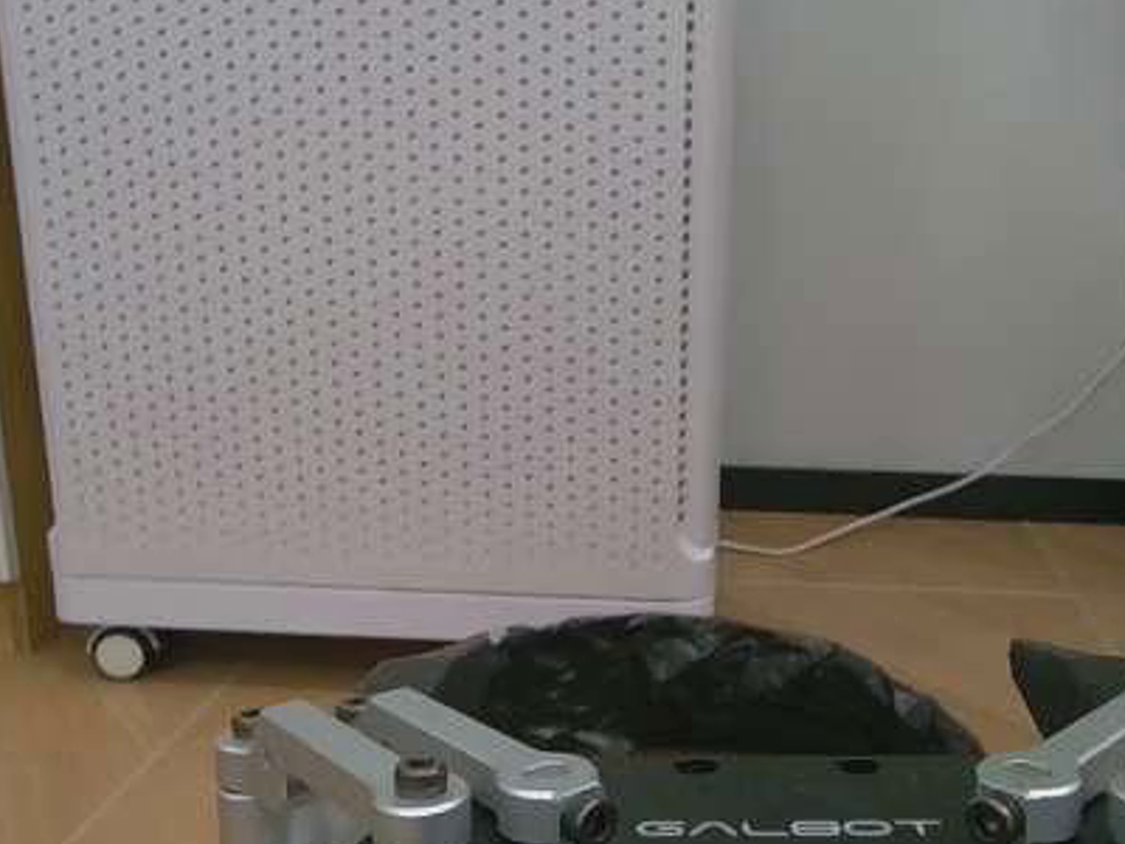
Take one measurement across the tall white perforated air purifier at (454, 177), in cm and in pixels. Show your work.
Real size ≈ 54.6 cm
Opposite edges: (18, 177), (724, 177)
Size in the image = 724 - 18 = 706 px
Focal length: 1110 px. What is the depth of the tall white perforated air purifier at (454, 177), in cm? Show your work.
Distance = focal length · real size / size in the image = 1110 · 54.6 / 706 = 85.8 cm
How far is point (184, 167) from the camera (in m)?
0.843
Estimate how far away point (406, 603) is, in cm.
91.8
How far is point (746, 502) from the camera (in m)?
1.428
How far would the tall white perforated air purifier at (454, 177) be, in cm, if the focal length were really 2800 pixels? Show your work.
Distance = focal length · real size / size in the image = 2800 · 54.6 / 706 = 216.5 cm
